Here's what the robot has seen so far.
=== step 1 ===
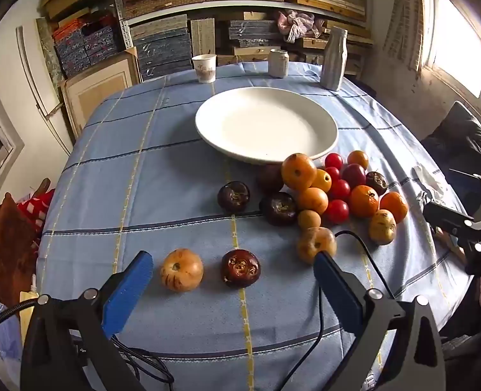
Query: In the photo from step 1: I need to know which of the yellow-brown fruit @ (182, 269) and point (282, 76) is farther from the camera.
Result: Point (282, 76) lies farther out.
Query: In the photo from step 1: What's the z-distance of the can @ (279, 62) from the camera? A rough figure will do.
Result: 488 millimetres.
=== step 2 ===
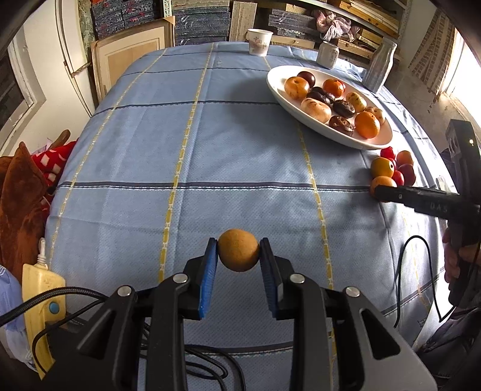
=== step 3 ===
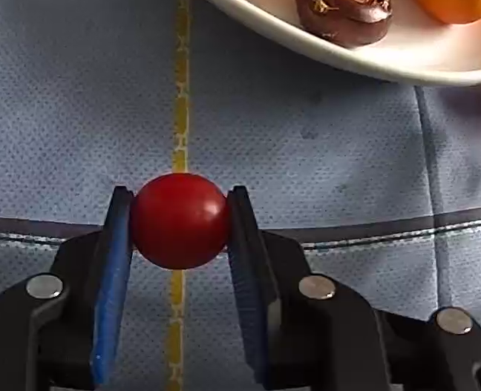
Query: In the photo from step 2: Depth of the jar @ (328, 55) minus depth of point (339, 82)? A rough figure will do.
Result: Close to 113 millimetres.
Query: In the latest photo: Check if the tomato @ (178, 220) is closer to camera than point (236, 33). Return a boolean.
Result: True
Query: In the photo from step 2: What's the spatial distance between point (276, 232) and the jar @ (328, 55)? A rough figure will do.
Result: Around 576 millimetres, point to point.
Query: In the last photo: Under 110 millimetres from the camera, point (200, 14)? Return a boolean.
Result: False
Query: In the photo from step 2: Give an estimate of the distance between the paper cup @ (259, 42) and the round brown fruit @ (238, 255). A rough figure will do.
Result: approx 546 millimetres
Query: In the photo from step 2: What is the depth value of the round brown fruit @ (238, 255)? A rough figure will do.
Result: 106 millimetres from the camera.
